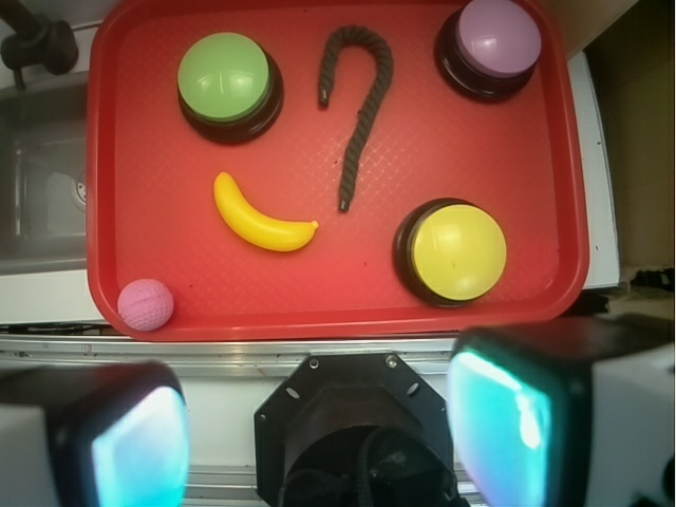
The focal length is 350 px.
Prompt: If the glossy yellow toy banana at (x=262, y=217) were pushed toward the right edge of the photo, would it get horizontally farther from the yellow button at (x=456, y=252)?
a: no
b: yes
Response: a: no

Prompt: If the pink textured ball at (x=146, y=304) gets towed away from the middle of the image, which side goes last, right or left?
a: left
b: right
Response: b: right

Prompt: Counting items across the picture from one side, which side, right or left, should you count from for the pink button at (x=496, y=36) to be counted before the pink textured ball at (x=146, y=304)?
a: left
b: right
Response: b: right

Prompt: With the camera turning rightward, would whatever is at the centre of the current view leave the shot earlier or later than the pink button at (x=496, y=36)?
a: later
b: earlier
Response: b: earlier

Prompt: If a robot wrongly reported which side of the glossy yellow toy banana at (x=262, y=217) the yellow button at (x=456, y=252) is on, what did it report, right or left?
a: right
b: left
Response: b: left

